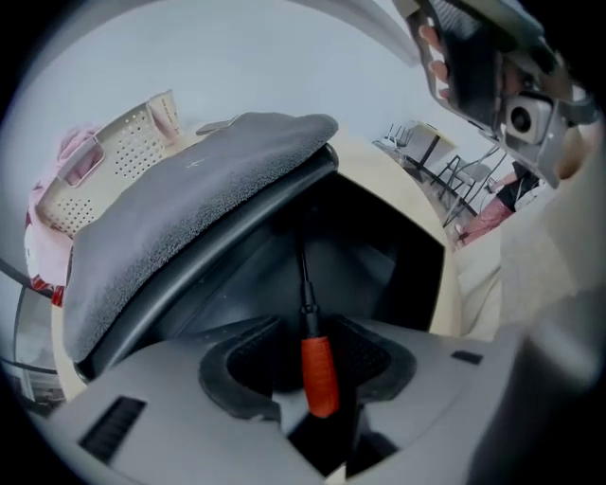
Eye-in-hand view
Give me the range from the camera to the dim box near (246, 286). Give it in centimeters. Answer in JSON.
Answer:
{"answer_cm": 11.0}
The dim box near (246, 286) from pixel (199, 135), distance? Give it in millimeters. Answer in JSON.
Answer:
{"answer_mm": 480}
